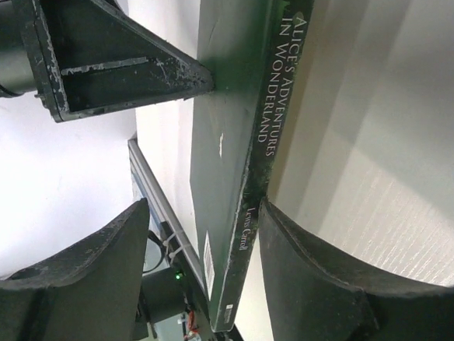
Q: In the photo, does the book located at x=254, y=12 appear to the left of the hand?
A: No
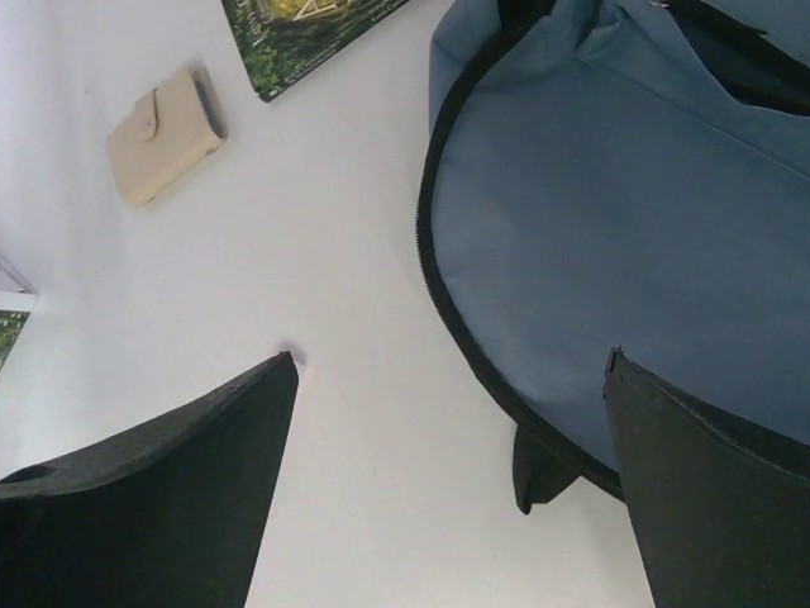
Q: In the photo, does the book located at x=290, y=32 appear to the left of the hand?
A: Yes
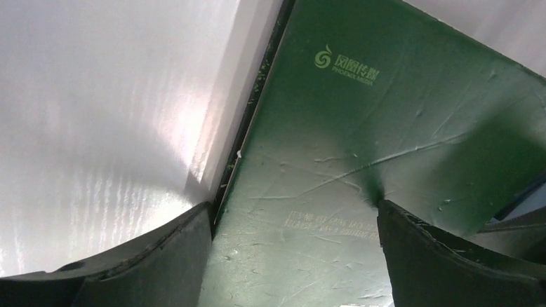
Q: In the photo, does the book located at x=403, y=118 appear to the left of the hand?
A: No
